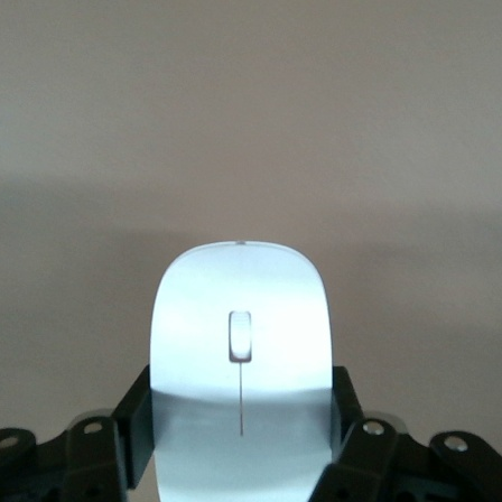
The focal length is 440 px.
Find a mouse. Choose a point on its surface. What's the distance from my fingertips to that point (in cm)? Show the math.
Where the fingertips would meet: at (245, 402), depth ≈ 16.4 cm
Mouse: at (240, 334), depth ≈ 13.5 cm
Ahead = object depth − fingertip depth = 13.5 − 16.4 = -2.9 cm
Right of the fingertips ≈ 0.0 cm
Down from the fingertips ≈ -3.2 cm
Total distance = √(ahead² + right² + down²) = √((-2.9)² + 0.0² + (-3.2)²) = 4.3 cm
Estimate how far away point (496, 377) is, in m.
0.254
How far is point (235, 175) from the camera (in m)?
0.236
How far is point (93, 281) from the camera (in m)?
0.241
